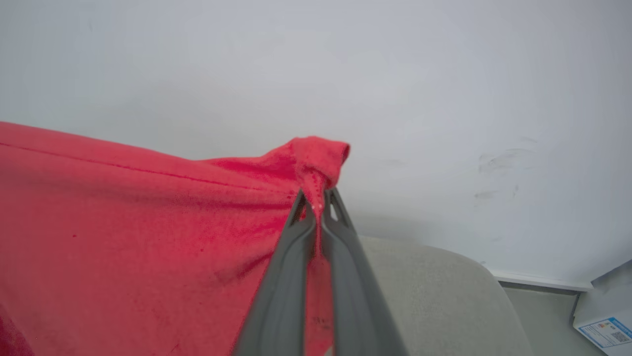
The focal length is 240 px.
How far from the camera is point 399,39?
34.6 cm

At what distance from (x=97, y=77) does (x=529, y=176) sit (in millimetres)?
860

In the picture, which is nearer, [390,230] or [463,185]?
[463,185]

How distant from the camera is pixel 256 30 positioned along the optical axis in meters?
0.354

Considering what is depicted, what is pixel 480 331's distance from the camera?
12.74 inches

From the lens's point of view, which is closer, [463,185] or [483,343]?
[483,343]

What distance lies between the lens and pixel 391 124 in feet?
1.432

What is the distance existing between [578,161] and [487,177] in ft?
0.536

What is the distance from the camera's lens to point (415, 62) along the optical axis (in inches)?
14.34

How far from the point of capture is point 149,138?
0.508 meters

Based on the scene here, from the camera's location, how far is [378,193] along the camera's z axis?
1.818 feet

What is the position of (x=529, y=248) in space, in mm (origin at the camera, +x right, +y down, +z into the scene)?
(587, 199, 637)

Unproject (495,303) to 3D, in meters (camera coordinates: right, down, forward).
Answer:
(0.284, 0.200, 0.366)

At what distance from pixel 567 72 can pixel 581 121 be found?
0.107 m

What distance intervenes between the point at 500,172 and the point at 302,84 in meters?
0.434

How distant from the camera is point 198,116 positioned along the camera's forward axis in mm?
462

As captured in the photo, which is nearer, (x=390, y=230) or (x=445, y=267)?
(x=445, y=267)

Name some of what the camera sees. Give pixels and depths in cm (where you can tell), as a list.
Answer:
- labelled box (605, 321)
- pale wall (345, 74): 38.6 cm
